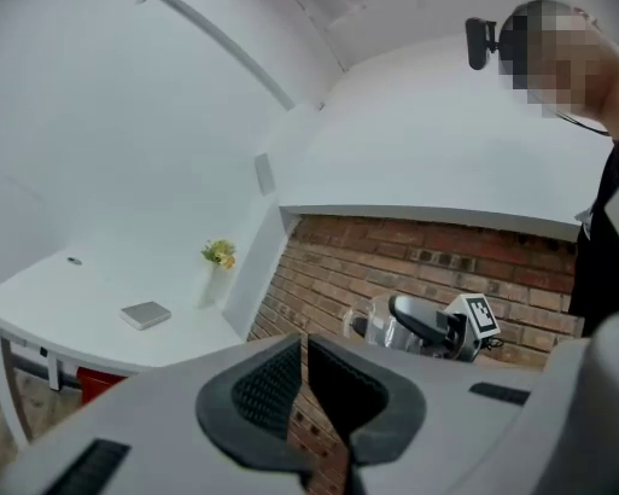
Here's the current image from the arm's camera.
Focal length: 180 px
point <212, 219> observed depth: 901 millimetres.
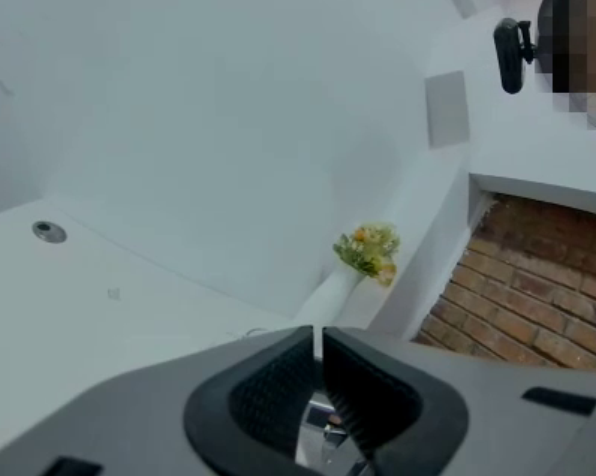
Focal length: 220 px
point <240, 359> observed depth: 81 millimetres.
